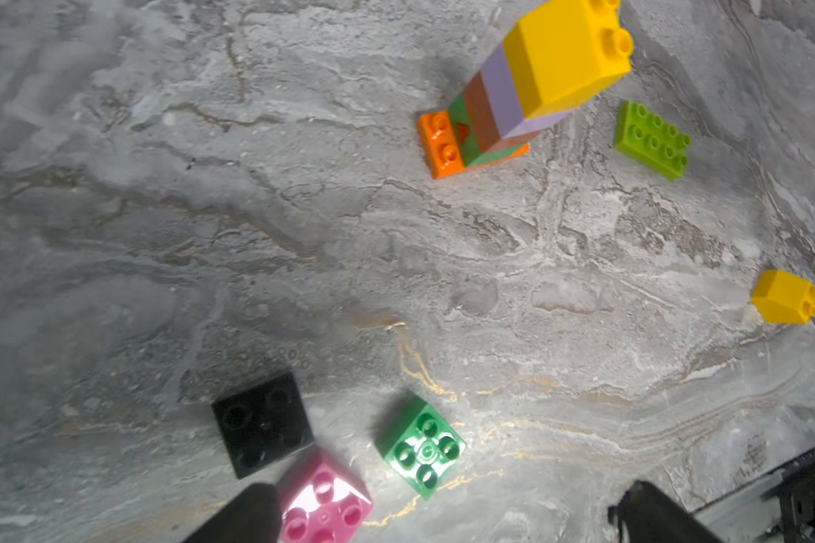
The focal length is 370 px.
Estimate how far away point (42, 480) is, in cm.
14.3
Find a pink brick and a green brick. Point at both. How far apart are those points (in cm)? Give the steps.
Pink brick: at (325, 501), depth ≈ 16.1 cm
Green brick: at (650, 139), depth ≈ 26.1 cm
Difference in the image plane ≈ 27.0 cm
Depth difference = 26.1 − 16.1 = 10.0 cm
Distance = √(difference in the image plane² + depth difference²) = √(27.0² + 10.0²) = 28.8 cm
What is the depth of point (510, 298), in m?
0.227
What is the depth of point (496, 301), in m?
0.223
